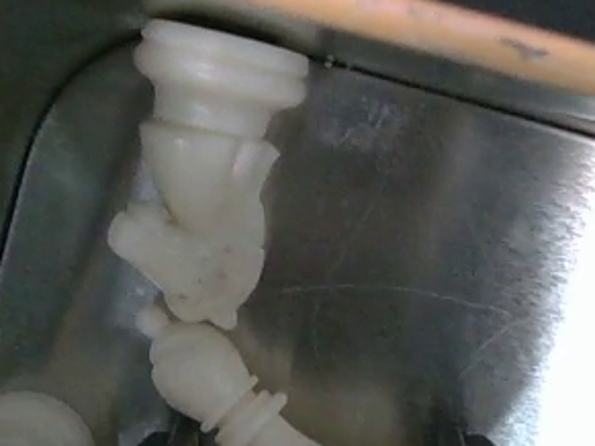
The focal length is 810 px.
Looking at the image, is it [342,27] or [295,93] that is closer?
[342,27]

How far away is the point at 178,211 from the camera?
3.26 inches

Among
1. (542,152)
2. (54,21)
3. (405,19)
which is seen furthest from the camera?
(542,152)

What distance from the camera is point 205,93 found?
3.05 inches

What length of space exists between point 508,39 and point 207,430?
0.209 feet

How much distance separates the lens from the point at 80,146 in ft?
0.310

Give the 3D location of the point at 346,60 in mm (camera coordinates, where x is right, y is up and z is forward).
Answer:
(6, 19, 92)

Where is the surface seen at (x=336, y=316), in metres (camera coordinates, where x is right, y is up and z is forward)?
(0.005, -0.011, 0.097)

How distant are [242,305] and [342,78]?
0.097ft

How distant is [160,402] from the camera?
0.096 meters

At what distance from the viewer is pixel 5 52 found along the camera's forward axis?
6.8 centimetres

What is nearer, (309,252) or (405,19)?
(405,19)

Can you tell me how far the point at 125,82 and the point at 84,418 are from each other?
0.040 m

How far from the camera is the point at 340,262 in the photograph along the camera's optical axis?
0.314 feet

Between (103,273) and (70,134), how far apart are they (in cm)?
1.7

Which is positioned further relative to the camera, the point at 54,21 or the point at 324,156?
the point at 324,156

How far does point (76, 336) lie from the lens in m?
0.096

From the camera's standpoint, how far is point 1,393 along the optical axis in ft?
0.315

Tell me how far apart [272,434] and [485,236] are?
34 millimetres

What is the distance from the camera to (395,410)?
0.098 metres

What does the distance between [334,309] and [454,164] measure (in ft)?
0.074

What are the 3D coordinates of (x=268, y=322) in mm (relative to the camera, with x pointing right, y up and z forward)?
(-3, -12, 97)

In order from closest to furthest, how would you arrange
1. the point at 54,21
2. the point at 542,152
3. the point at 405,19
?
1. the point at 405,19
2. the point at 54,21
3. the point at 542,152
